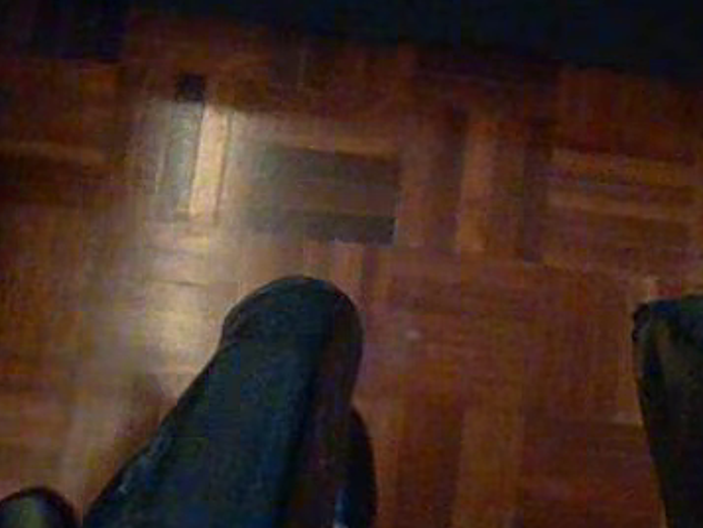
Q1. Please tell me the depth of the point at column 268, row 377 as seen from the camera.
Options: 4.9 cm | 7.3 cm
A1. 7.3 cm

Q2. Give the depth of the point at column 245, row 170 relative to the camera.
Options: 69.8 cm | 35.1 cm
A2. 69.8 cm

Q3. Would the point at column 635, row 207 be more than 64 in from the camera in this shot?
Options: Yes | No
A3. No

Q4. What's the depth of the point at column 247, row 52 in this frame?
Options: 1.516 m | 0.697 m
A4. 0.697 m

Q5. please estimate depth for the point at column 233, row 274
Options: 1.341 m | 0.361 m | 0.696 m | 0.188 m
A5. 0.696 m

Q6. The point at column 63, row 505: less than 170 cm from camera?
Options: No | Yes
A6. Yes

